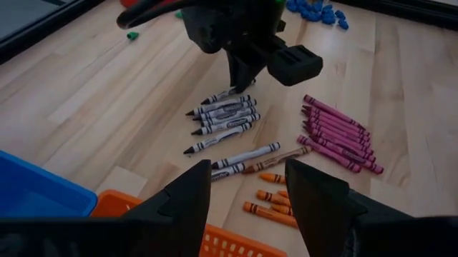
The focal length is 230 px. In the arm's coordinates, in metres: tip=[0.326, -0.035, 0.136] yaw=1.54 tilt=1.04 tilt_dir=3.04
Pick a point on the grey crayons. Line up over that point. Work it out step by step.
Grey crayons: at (223, 118)
Spot straight below the gripper: (231, 226)
Error right in the image ≈ -0.006 m
Error up in the image ≈ 0.149 m
Image right, in the arm's axes = (cos(yaw), sin(yaw)) = (cos(1.54), sin(1.54)) = (0.031, 1.000)
Image up, in the arm's axes = (-sin(yaw), cos(yaw)) = (-1.000, 0.031)
Move = error right × image right + error up × image up = -0.006 × (0.031, 1.000) + 0.149 × (-1.000, 0.031) = (-0.149, -0.001) m
Target = tip + move = (0.326, -0.035) + (-0.149, -0.001) = (0.177, -0.036) m
Distance to move = √((-0.149)² + (-0.001)²) = 0.149 m
Already lined up (within 0.02 m)? 0.149 ≥ 0.02, so no
